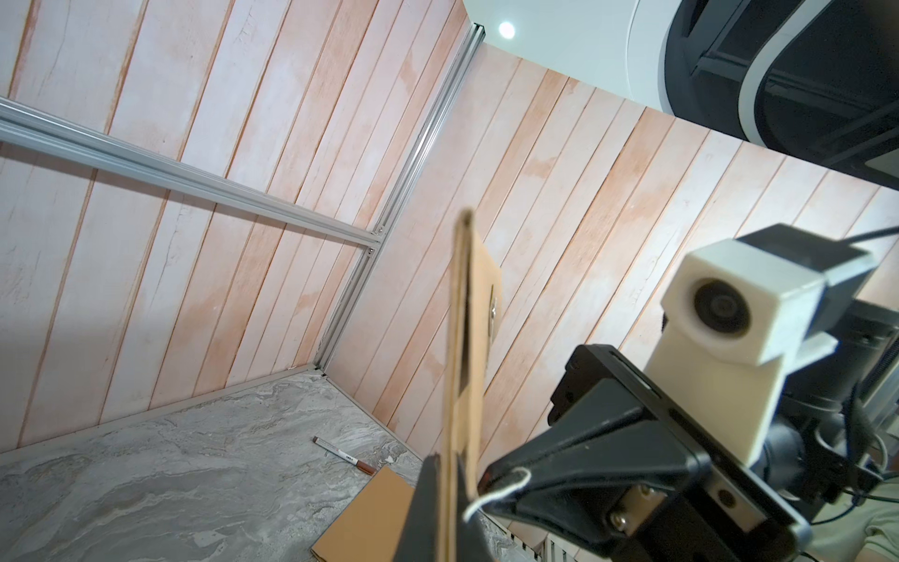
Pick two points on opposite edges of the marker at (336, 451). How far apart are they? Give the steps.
True size ≈ 14.0 cm
Opposite edges: (312, 438), (374, 473)
Size in the image = √((374 - 312)² + (473 - 438)²) = 71 px
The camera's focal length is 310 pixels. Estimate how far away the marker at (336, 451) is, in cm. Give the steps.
Depth = focal length × true size / size in the image = 310 × 14.0 / 71 = 61.1 cm
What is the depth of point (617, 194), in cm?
72.4
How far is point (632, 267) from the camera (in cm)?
71.1
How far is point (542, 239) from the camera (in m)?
0.769
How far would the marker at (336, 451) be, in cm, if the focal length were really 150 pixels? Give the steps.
Depth = focal length × true size / size in the image = 150 × 14.0 / 71 = 29.6 cm
